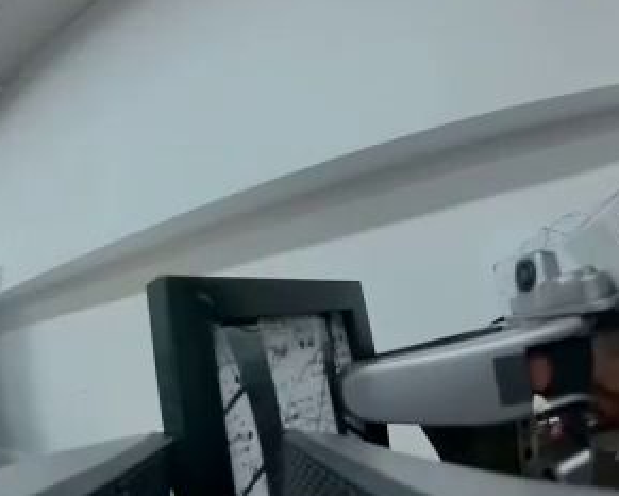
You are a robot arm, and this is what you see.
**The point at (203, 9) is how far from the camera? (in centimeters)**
111.0

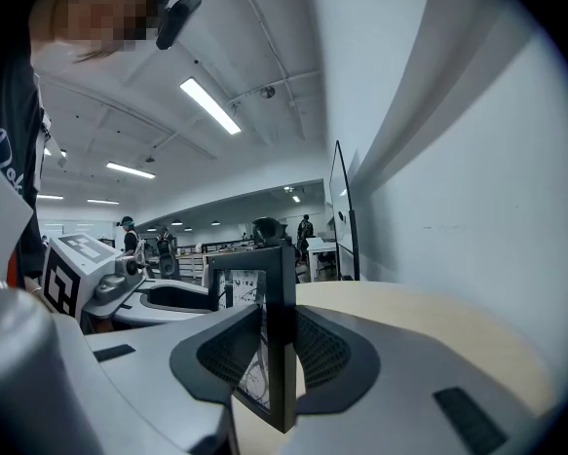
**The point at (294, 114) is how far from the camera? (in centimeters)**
255.1

